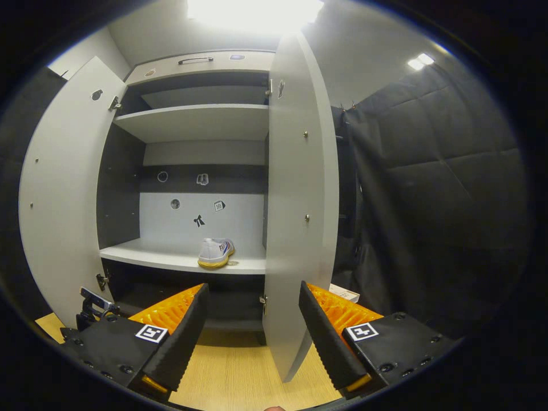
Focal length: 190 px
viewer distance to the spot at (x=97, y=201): 326 mm
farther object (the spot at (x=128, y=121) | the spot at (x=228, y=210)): the spot at (x=228, y=210)
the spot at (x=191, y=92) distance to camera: 484 mm
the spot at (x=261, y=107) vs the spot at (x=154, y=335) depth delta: 376 mm
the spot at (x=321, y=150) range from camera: 159 mm
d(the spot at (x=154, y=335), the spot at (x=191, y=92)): 723 mm
